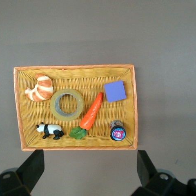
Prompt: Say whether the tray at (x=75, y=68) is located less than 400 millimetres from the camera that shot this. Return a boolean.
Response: False

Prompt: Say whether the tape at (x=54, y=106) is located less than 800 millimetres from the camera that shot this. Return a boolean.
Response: True

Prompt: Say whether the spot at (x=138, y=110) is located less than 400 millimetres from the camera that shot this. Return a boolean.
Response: False

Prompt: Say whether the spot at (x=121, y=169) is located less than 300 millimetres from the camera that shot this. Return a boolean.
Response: False

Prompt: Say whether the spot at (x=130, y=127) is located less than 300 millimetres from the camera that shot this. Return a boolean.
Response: False

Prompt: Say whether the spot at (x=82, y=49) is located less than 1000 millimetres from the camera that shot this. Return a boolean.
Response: True

